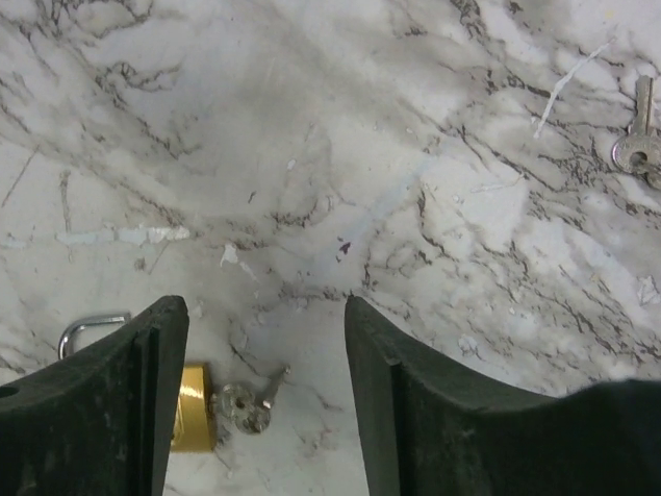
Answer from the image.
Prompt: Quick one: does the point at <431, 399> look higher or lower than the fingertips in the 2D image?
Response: The point at <431, 399> is lower in the 2D image.

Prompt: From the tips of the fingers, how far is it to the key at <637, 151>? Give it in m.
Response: The key at <637, 151> sits 0.146 m from the gripper's fingertips.

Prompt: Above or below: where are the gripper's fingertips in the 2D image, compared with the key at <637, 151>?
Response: In the 2D image, the gripper's fingertips are below the key at <637, 151>.

